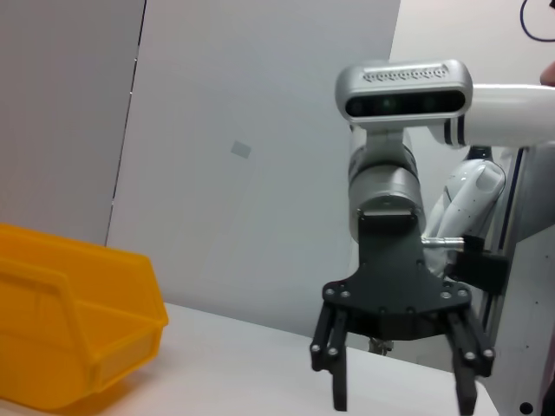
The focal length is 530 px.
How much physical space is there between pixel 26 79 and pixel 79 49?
11.1 centimetres

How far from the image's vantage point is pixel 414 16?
2250mm

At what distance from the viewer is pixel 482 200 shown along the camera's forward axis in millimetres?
1879

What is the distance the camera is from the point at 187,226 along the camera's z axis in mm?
870

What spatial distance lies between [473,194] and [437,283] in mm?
1645

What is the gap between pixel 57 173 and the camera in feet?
2.359

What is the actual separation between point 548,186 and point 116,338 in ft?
5.809

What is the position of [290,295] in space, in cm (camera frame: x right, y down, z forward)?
(3.1, 13.8, 85.2)

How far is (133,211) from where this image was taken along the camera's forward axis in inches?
34.66

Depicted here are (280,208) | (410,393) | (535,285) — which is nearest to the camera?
(410,393)

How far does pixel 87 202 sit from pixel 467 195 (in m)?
1.462

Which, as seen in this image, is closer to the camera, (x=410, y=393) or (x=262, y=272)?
(x=410, y=393)

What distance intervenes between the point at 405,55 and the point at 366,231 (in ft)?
6.706

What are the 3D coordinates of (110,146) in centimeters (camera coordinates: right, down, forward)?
(-25.5, -10.2, 84.1)

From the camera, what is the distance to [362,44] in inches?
32.28

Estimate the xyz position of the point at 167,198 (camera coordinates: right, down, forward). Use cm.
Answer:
(-17.2, -1.8, 87.2)

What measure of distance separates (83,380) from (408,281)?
0.865 feet

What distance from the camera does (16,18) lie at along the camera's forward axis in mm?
587

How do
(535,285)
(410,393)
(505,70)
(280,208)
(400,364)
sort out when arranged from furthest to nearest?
1. (505,70)
2. (535,285)
3. (280,208)
4. (400,364)
5. (410,393)

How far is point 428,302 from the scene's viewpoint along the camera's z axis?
345mm

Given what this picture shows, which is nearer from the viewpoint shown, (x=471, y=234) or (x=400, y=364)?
(x=400, y=364)

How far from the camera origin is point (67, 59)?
2.267 feet

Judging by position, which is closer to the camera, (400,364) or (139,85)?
(400,364)
